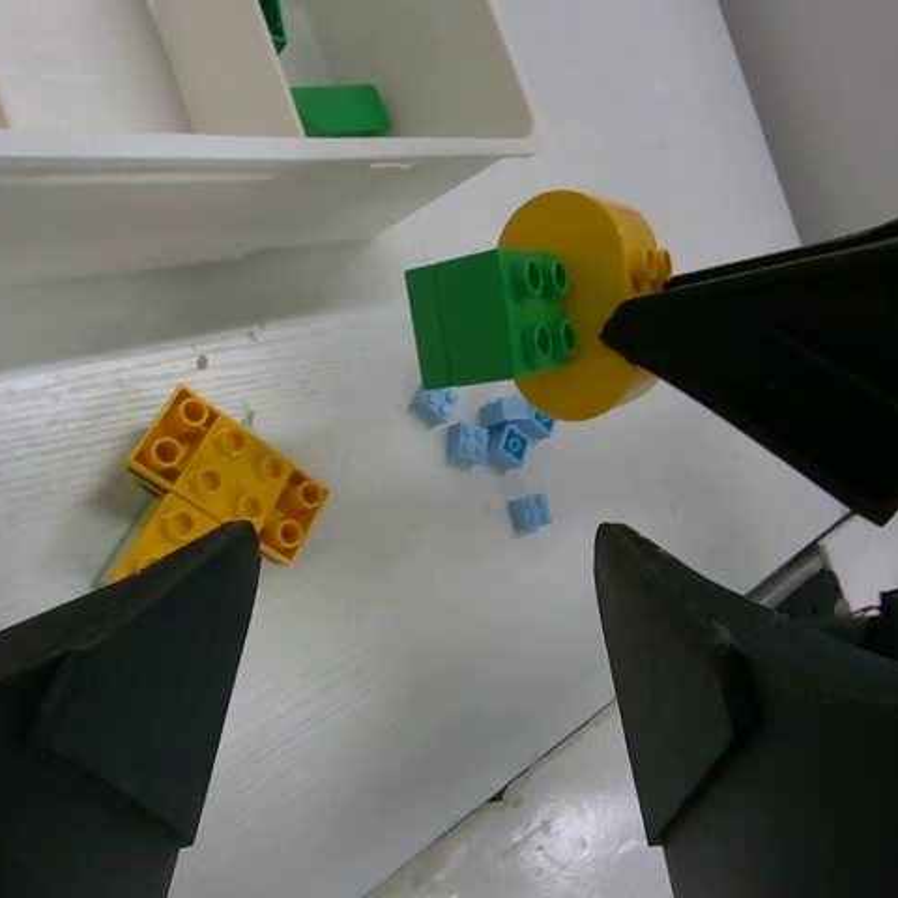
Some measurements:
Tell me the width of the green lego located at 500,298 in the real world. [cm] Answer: 4.0
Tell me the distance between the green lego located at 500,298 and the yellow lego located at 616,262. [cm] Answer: 3.7
